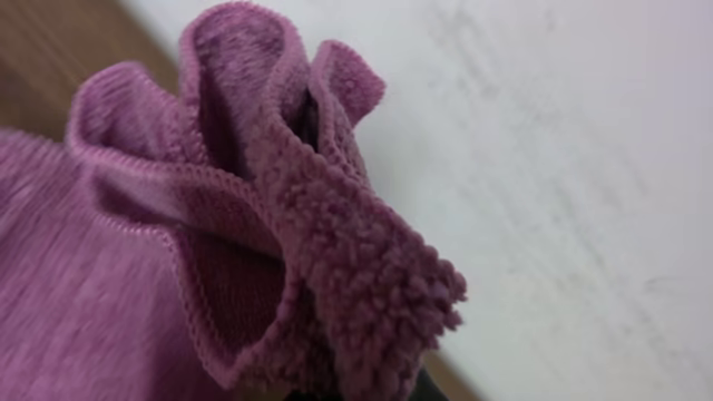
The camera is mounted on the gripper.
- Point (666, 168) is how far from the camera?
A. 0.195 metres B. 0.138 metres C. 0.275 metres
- A.
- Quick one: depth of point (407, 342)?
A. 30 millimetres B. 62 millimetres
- B.
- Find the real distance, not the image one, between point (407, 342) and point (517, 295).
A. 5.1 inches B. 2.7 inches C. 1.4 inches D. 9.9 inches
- D.
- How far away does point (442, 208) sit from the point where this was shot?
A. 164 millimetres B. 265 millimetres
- B.
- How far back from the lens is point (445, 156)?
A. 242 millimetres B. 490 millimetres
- A.
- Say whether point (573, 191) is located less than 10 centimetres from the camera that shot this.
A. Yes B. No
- B.
